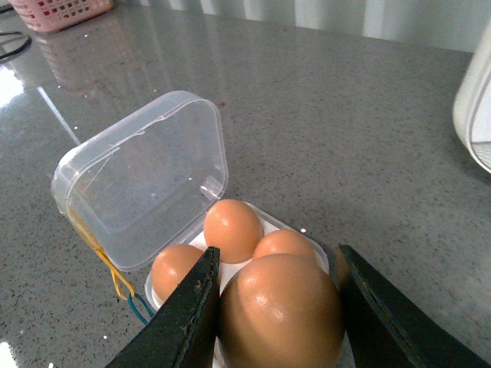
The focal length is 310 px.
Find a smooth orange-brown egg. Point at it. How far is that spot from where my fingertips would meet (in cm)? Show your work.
Where the fingertips would meet: pixel (270, 256), depth ≈ 10.0 cm
Smooth orange-brown egg: pixel (281, 313), depth ≈ 7.7 cm
Forward = object depth - fingertip depth = 7.7 - 10.0 = -2.3 cm
Right of the fingertips ≈ 0.1 cm
Down from the fingertips ≈ 1.0 cm
Total distance = sqrt(forward^2 + right^2 + down^2) = sqrt((-2.3)^2 + 0.1^2 + 1.0^2) = 2.5 cm
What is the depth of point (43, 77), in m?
0.595
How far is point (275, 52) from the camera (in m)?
0.498
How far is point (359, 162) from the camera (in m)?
0.286
